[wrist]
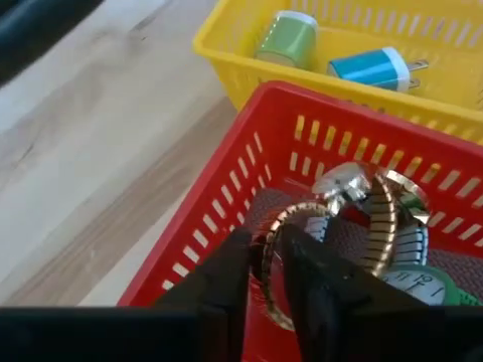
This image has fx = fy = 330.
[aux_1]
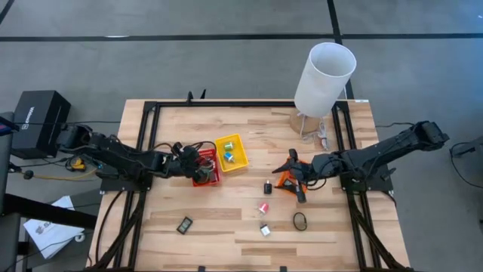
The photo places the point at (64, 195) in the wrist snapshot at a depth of 19 centimeters.
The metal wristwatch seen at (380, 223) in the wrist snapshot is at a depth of 12 centimeters.
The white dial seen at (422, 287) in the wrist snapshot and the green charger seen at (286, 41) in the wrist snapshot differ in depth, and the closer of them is the white dial.
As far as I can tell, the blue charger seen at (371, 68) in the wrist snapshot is 17 centimeters from the camera.
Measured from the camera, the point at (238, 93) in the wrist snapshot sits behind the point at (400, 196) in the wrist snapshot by 5 centimeters.
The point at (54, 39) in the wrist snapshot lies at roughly 25 centimeters from the camera.
